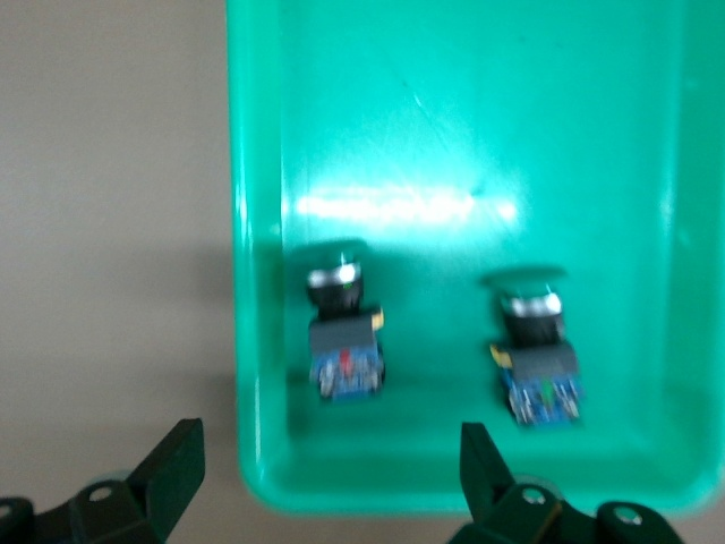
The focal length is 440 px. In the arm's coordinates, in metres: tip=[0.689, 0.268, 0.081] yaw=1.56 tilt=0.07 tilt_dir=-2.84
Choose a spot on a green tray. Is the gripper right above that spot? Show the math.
Green tray: at (477, 138)
Going straight down, the gripper lands at: (345, 387)
Gap right in the picture ≈ 0.073 m
Gap up in the picture ≈ 0.128 m
Picture right, in the arm's axes = (cos(yaw), sin(yaw)) = (cos(1.56), sin(1.56)) = (0.011, 1.000)
Picture up, in the arm's axes = (-sin(yaw), cos(yaw)) = (-1.000, 0.011)
Move = gap right * picture right + gap up * picture up = 0.073 * (0.011, 1.000) + 0.128 * (-1.000, 0.011) = (-0.127, 0.074) m
Target = tip + move = (0.689, 0.268) + (-0.127, 0.074) = (0.562, 0.342) m
Distance to move = sqrt((-0.127)^2 + 0.074^2) = 0.147 m
Lined up (within 0.02 m)? 0.147 >= 0.02, so no
